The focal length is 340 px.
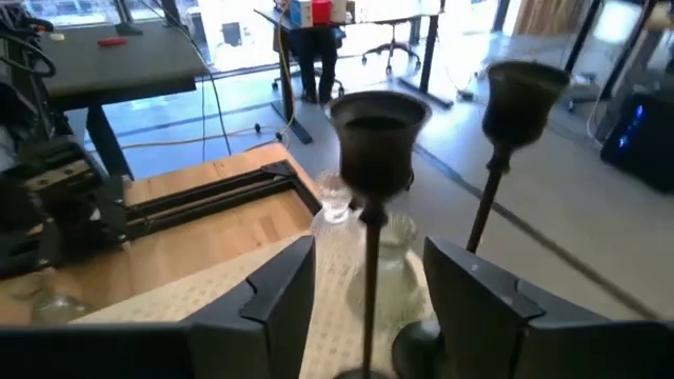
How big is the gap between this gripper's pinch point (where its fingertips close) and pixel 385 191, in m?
0.018

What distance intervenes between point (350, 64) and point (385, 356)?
144.41 inches

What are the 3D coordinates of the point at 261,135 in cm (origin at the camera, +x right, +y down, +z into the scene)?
(-61.3, -40.7, 256.3)

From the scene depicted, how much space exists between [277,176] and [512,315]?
66.4 centimetres

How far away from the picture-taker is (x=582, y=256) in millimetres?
1642

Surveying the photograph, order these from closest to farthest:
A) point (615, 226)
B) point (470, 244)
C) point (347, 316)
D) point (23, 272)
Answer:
1. point (470, 244)
2. point (347, 316)
3. point (23, 272)
4. point (615, 226)

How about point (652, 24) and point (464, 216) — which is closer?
point (464, 216)

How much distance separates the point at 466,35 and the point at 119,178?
4.933 m

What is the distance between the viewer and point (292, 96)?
2.564 m

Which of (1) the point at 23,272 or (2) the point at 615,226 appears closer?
(1) the point at 23,272

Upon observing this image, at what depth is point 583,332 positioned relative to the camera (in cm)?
4.6

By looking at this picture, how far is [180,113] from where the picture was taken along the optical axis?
285.1 cm

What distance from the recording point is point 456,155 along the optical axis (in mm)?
2382

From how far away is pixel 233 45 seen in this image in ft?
11.135

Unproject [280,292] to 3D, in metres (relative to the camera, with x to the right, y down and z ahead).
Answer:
(-0.012, 0.020, 0.068)

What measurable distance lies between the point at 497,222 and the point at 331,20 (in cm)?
154.2

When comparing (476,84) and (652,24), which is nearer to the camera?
(652,24)

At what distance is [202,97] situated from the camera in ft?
10.176

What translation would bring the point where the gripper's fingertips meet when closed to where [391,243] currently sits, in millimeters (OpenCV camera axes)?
(25, 22, 147)

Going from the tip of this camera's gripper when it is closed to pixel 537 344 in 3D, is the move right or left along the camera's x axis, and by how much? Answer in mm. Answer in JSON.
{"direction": "right", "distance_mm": 21}

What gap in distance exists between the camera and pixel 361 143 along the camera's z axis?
104 millimetres

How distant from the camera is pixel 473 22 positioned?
178.26 inches

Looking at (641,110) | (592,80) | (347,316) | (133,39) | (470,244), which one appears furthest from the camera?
(592,80)

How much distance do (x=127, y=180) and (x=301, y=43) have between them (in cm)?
199.0

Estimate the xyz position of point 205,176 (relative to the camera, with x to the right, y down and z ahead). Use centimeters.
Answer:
(-29.1, -2.8, 72.1)

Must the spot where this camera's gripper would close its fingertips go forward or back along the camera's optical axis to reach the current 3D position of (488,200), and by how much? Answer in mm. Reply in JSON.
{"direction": "forward", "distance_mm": 58}

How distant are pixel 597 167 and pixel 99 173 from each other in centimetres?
271.6
